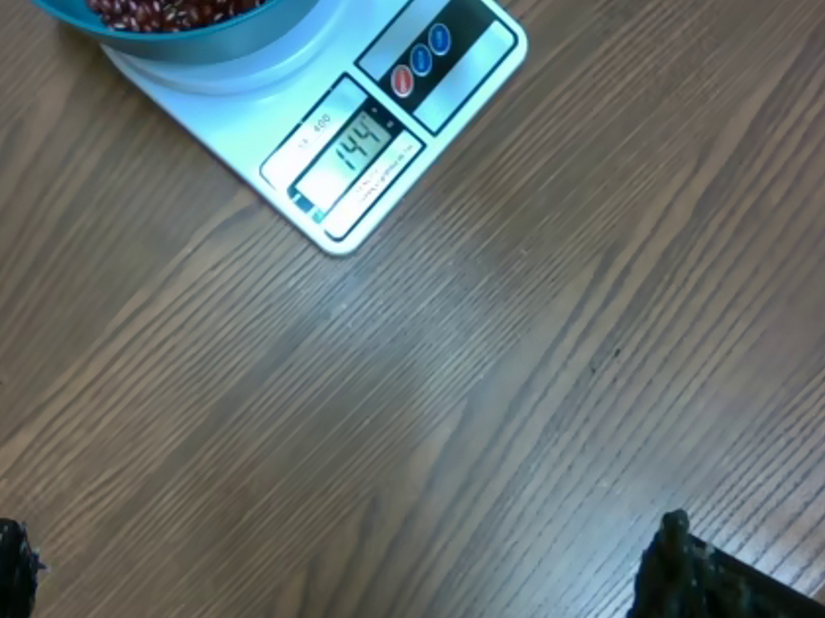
Question: Determine how far the end effector tips are from the scale near column 460, row 55.
Answer: 292 mm.

